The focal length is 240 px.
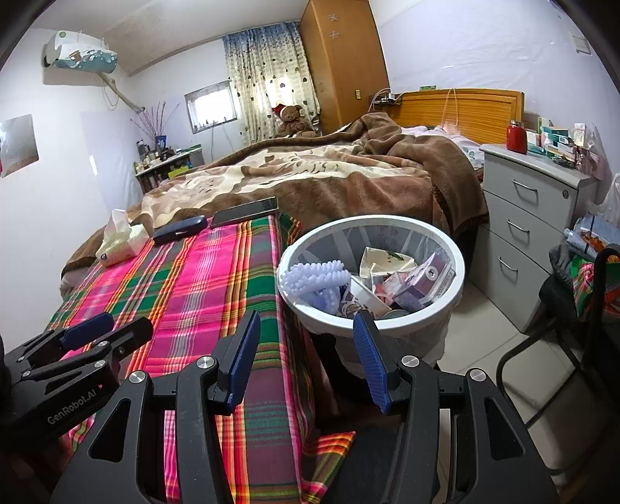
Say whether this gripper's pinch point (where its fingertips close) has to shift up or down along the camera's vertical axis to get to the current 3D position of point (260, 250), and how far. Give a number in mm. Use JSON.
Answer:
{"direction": "up", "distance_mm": 48}

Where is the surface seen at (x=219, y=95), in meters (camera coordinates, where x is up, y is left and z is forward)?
(1.881, 0.978, 2.185)

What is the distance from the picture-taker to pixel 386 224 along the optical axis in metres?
0.380

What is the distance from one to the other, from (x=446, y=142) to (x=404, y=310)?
2.410 ft

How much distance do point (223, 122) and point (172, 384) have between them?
2931 millimetres

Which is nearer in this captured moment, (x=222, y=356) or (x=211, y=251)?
(x=222, y=356)

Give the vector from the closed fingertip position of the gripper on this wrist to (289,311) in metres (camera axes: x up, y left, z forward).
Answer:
(-0.028, 0.018, 0.151)

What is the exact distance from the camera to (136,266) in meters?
0.431

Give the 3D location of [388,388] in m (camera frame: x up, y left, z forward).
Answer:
(-0.044, -0.028, 0.068)

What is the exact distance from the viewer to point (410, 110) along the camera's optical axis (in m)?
1.384

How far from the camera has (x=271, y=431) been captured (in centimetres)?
14.6

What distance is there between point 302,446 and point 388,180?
0.761 meters

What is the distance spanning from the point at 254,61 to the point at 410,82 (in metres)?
1.708

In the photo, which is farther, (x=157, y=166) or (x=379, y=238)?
(x=157, y=166)

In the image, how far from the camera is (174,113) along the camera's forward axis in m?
2.141

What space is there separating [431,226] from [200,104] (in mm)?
2925

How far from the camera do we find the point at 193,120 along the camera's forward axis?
2.259m

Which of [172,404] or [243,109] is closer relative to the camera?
[172,404]

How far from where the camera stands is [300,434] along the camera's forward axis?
14.8 centimetres

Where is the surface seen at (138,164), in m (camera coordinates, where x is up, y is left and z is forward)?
(1.021, 1.816, 2.041)

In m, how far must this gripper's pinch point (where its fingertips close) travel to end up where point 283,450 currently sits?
0.104

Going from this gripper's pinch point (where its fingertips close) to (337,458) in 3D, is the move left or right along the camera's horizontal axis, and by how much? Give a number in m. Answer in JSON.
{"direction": "right", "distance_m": 0.028}

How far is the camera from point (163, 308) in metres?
0.294

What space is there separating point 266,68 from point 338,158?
196.2 centimetres

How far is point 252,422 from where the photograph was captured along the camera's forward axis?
0.153 m

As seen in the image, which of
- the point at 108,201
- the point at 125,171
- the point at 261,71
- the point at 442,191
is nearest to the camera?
the point at 442,191

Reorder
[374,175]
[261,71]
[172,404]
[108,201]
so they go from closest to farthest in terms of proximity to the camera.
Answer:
[172,404] → [374,175] → [108,201] → [261,71]
